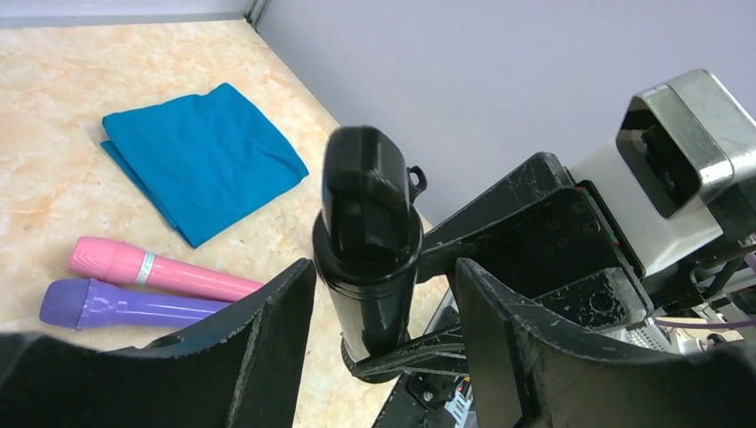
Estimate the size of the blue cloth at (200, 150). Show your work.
Physical size: about 19.8 cm
Endpoints: (160, 104), (253, 211)
Apparent size = sqrt((253 - 160)^2 + (211 - 104)^2) = 142 px
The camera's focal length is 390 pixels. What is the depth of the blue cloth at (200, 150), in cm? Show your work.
Distance from the camera = focal length * physical size / apparent size = 390 * 19.8 / 142 = 54.4 cm
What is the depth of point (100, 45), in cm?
56.4
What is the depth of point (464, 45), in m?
0.709
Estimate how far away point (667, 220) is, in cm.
15.4
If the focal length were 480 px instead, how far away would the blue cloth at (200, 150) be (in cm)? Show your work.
Distance from the camera = focal length * physical size / apparent size = 480 * 19.8 / 142 = 66.9 cm
